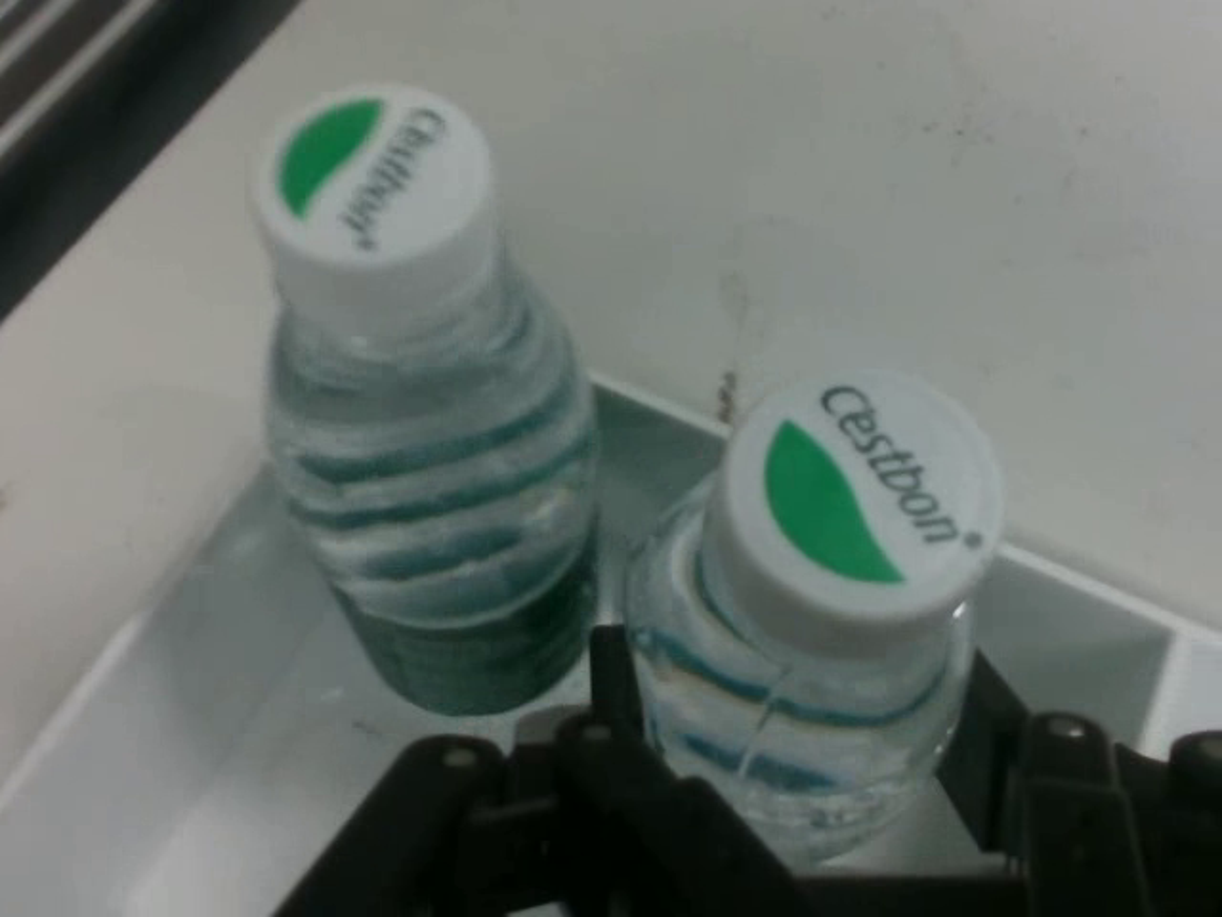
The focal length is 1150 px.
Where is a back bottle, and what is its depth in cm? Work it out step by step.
Pixel: (430, 497)
Edge pixels: (268, 411), (590, 390)
Size in pixels = sqrt((590 - 268)^2 + (411 - 390)^2) = 323 px
True size: about 5.2 cm
Distance = focal length * true size / size in pixels = 1150 * 5.2 / 323 = 18.5 cm
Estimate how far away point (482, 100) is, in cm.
38.5
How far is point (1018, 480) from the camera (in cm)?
32.0
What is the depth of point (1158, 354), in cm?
33.7
